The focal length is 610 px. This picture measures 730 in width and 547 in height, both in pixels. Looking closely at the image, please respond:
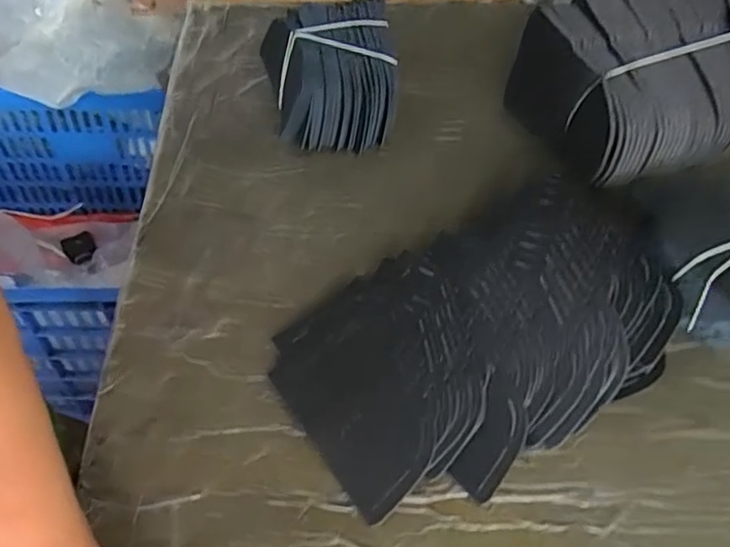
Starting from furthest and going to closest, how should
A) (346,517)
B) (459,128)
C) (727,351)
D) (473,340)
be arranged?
(459,128)
(727,351)
(473,340)
(346,517)

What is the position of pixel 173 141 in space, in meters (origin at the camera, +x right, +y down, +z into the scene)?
(-0.170, -0.117, 0.520)

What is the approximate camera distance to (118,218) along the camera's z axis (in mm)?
1046

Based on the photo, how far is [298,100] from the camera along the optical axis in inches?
19.86

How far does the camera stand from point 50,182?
1008 mm

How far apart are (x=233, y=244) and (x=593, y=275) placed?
0.26m

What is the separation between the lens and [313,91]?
1.661 ft

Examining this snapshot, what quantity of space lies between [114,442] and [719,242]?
40.9cm

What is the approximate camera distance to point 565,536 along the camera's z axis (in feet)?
1.17

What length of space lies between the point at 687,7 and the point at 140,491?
0.56 m

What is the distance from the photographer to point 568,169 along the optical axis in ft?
1.64

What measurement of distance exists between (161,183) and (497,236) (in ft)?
0.88

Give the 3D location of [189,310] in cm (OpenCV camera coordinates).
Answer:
(-12.4, 2.6, 41.9)

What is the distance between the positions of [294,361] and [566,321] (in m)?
0.18

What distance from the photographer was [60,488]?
0.909ft

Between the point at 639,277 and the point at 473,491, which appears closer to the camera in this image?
the point at 473,491

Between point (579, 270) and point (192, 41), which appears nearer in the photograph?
point (579, 270)

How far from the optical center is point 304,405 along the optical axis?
1.250ft

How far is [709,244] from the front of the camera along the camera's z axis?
43.0cm

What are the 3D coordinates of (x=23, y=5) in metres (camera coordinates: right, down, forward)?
(-0.524, -0.410, 0.868)

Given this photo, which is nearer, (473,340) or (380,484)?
(380,484)

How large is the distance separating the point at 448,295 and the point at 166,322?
192 mm

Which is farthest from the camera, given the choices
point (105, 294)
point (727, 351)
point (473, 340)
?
point (105, 294)
